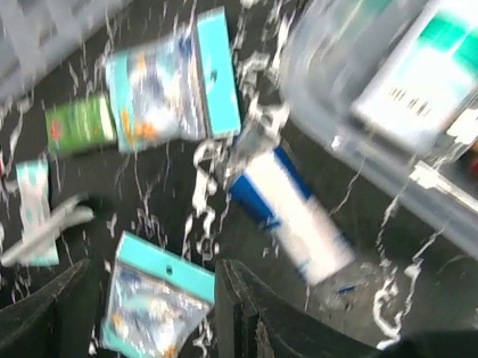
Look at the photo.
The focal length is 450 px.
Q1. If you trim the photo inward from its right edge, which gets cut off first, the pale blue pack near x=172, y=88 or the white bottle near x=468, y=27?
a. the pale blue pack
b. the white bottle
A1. b

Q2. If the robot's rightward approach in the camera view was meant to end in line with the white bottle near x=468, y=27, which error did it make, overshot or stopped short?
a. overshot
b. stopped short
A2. b

